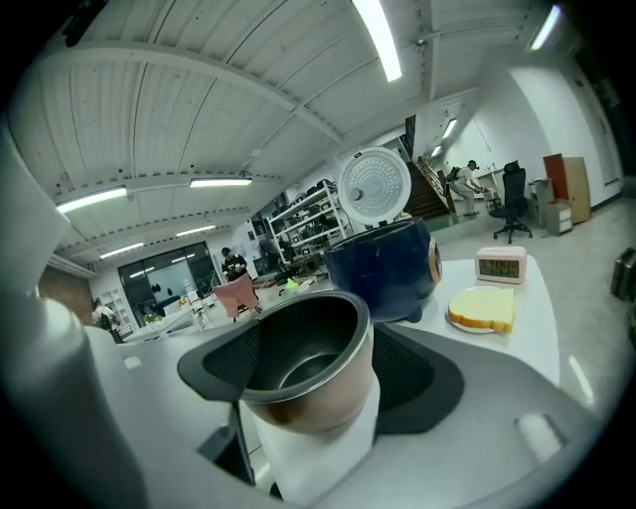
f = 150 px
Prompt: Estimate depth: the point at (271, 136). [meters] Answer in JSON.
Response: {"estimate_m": 2.154}

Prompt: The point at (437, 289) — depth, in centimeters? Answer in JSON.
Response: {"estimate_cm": 34.0}

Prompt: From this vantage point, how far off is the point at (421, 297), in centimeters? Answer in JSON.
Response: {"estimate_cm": 26.8}

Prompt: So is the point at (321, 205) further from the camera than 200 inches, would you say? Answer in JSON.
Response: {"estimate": false}

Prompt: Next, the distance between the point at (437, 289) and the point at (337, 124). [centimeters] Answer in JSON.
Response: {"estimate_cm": 325.6}

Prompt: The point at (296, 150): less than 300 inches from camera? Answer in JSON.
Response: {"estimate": true}

